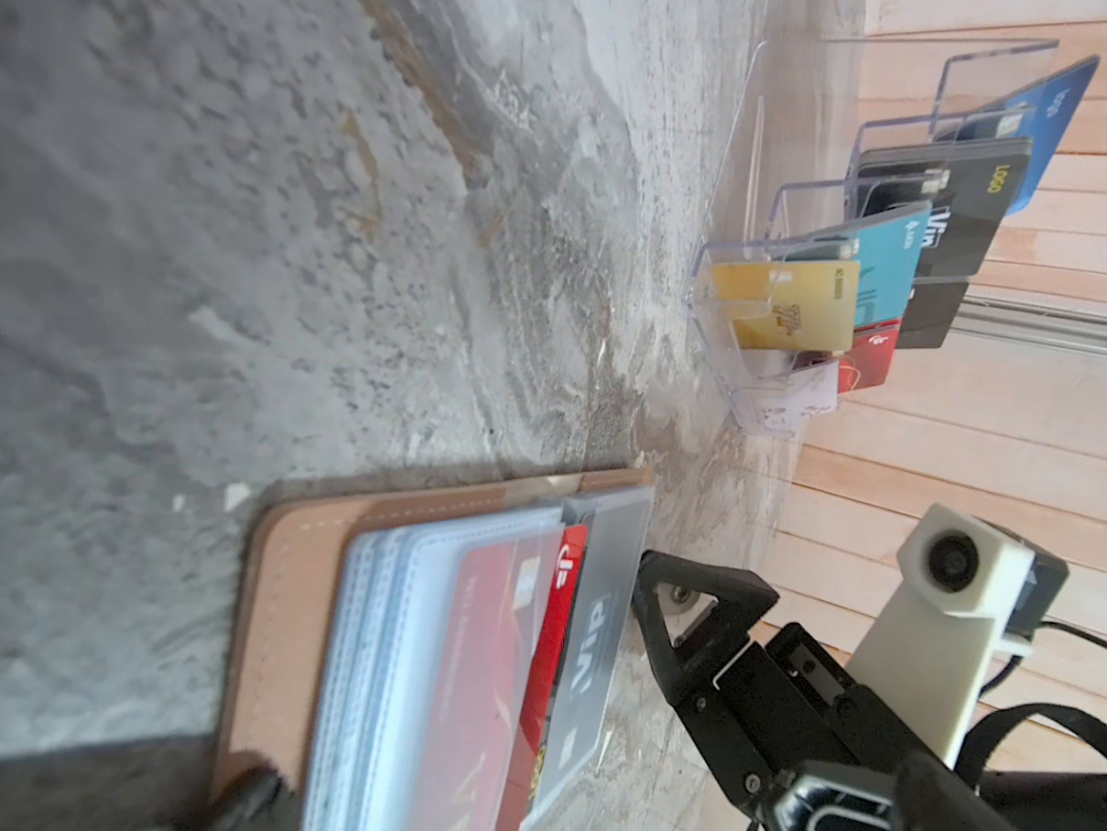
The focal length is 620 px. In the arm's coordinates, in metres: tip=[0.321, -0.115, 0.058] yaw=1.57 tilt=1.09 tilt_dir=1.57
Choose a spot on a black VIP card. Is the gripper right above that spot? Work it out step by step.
Black VIP card: at (966, 175)
Going straight down, the gripper lands at: (396, 707)
Offset right in the image ≈ 0.221 m
Offset up in the image ≈ 0.069 m
Image right, in the arm's axes = (cos(yaw), sin(yaw)) = (cos(1.57), sin(1.57)) = (0.001, 1.000)
Image up, in the arm's axes = (-sin(yaw), cos(yaw)) = (-1.000, 0.001)
Move = offset right * image right + offset up * image up = 0.221 * (0.001, 1.000) + 0.069 * (-1.000, 0.001) = (-0.069, 0.221) m
Target = tip + move = (0.321, -0.115) + (-0.069, 0.221) = (0.252, 0.106) m
Distance to move = sqrt((-0.069)^2 + 0.221^2) = 0.232 m
Lined up (within 0.02 m)? 0.232 >= 0.02, so no
